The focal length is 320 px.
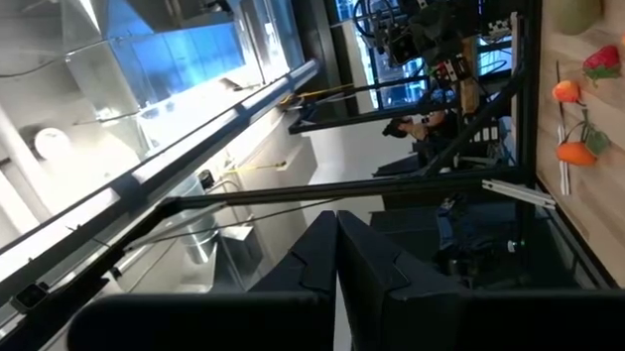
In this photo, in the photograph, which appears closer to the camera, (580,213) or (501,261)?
(580,213)

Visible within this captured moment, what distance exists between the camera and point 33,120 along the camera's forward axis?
5.647 ft

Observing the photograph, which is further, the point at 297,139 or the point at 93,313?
the point at 297,139

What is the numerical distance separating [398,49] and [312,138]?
3.69 m

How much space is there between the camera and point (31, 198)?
1.54 metres

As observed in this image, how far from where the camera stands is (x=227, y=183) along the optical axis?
292.0cm

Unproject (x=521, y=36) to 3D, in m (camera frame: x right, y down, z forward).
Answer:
(0.417, -0.278, 0.639)

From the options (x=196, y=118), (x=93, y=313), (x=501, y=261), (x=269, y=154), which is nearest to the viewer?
(x=93, y=313)

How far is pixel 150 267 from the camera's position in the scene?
7.301 feet

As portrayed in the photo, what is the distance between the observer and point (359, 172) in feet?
13.56

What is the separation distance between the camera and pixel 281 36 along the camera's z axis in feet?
11.65

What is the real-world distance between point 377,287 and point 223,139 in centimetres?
253.6

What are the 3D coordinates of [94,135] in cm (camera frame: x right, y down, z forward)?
(-136.8, -25.3, 200.0)

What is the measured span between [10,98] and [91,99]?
47.3 cm

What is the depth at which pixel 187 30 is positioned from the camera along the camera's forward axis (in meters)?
2.58

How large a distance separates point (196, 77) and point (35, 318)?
2.22 metres

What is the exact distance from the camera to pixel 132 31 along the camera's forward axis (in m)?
2.12

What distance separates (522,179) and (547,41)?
298 millimetres

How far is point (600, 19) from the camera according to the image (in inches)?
15.86

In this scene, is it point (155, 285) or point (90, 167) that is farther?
point (155, 285)

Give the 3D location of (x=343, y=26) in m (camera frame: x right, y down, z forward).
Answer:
(0.362, -1.731, 3.725)

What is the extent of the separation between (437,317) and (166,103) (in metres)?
2.52

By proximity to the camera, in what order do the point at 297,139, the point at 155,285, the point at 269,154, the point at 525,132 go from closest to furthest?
the point at 525,132, the point at 155,285, the point at 269,154, the point at 297,139
